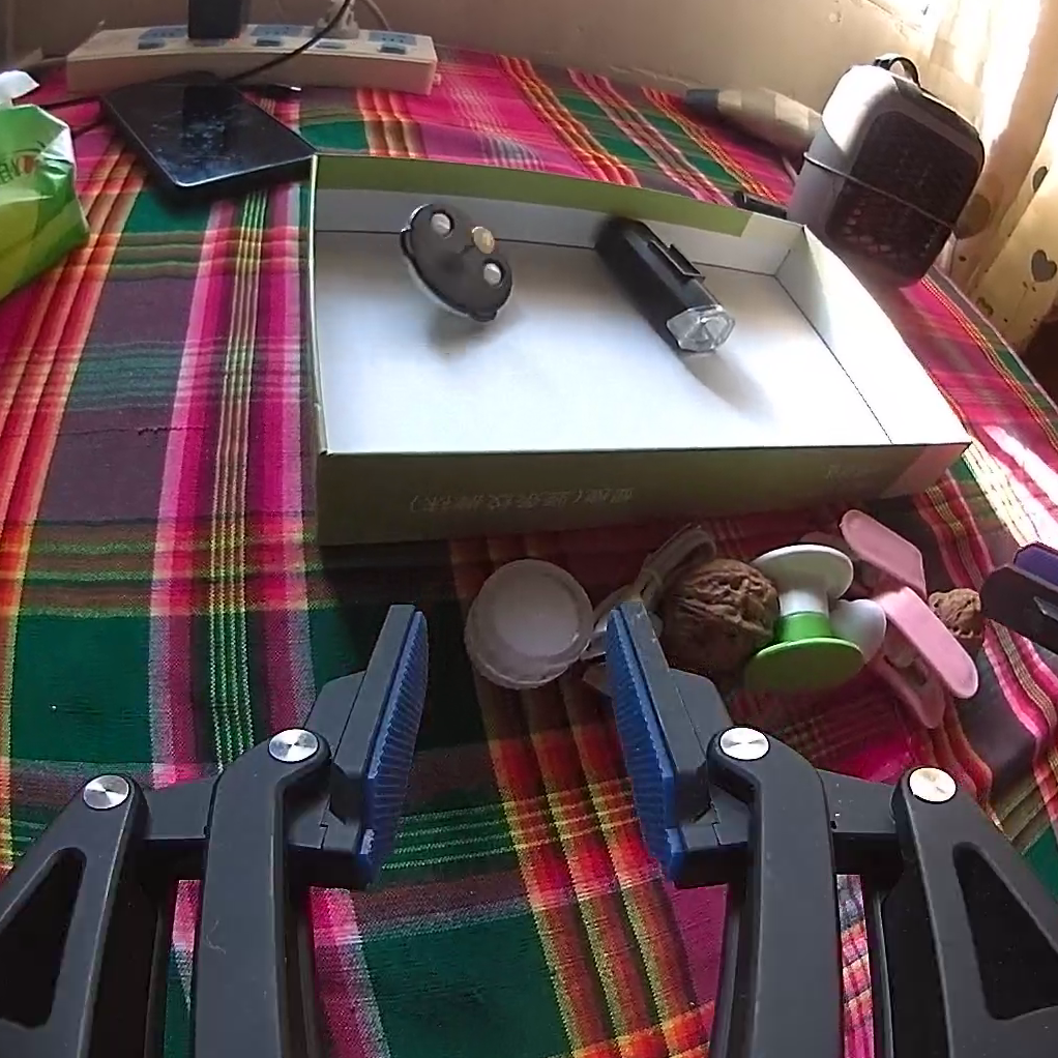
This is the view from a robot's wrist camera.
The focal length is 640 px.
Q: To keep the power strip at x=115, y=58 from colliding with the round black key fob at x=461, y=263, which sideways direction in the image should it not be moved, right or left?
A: Right.
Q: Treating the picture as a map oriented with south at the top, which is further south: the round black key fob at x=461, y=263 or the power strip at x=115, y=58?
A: The power strip.
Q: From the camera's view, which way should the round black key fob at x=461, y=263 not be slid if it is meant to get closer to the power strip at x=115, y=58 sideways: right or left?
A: Right.
